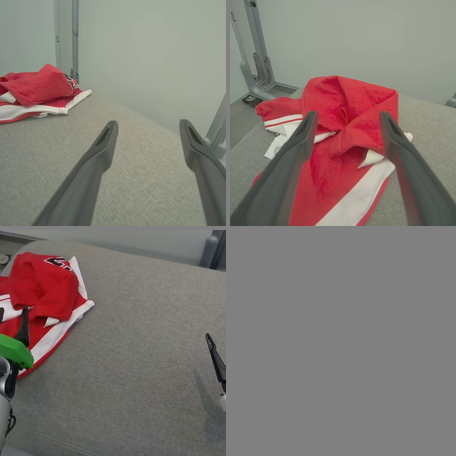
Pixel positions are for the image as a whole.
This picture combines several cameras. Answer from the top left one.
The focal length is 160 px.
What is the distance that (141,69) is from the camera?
767 mm

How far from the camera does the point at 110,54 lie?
0.913m

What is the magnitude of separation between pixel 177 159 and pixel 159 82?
48.7 cm

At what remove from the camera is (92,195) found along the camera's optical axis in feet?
0.231

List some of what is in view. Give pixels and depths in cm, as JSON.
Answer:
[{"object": "garment", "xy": [20, 91], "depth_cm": 35.9}]

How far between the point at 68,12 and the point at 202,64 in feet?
2.943

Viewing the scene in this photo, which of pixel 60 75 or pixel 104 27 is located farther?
pixel 104 27

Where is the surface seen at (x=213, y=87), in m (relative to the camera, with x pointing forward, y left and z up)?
(0.528, -0.381, 0.097)

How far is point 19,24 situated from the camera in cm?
91.0

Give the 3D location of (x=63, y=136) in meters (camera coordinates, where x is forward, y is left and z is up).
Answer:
(0.326, 0.094, -0.045)

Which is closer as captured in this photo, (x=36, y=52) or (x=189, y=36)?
(x=189, y=36)

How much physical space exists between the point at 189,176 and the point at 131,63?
67.0 cm

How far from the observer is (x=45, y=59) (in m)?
1.062

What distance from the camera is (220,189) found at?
5.5cm

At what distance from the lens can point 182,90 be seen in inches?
24.70

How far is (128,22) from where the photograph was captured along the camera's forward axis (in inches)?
29.82

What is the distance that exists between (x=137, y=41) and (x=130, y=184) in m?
0.692

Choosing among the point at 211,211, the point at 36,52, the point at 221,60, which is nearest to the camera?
the point at 211,211
